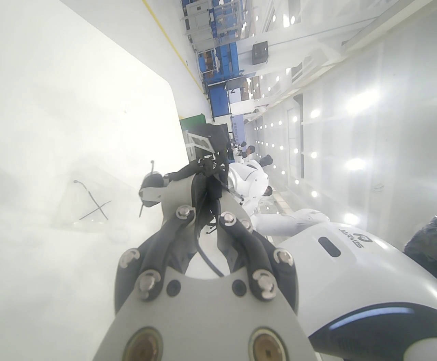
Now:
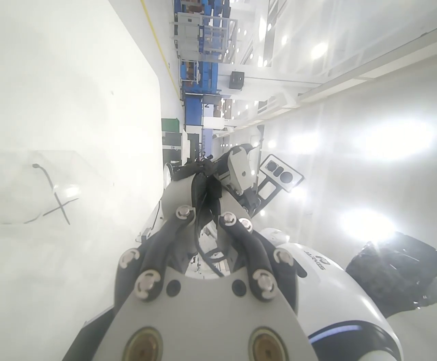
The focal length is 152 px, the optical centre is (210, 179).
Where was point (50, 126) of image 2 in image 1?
[80, 151]
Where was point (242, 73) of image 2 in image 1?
[265, 42]
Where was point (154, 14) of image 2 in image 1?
[164, 18]
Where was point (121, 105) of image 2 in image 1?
[135, 119]
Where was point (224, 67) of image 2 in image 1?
[243, 43]
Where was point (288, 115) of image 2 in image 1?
[332, 72]
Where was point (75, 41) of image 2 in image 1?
[86, 82]
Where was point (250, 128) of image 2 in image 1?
[285, 102]
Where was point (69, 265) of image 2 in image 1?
[115, 248]
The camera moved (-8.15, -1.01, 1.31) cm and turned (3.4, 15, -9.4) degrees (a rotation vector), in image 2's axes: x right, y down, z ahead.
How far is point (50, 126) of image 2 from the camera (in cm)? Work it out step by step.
In image 1: (80, 151)
Lens distortion: small
With the camera's turn undone = (80, 151) rotated by (-3.4, -15, 9.4) degrees = (1, 121)
Parallax in x = 1 − 50 = -49 px
Pixels from centre = 1 − 210 = -209 px
Depth = (focal length × move right − pixels from centre × move ahead) ÷ parallax = (152 × (-8.15) − (-209) × 1.31) ÷ (-49) = (-1238.8 − (-273.79)) ÷ (-49) = -965.01 ÷ (-49) = 19.7 cm
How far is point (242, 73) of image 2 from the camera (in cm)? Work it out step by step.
In image 1: (265, 42)
Lens distortion: small
With the camera's turn undone = (265, 42) rotated by (-3.4, -15, 9.4) degrees = (240, 73)
Parallax in x = 240 − 242 = -2 px, too small to triangulate
Depth by eye ≈ 475.6 cm
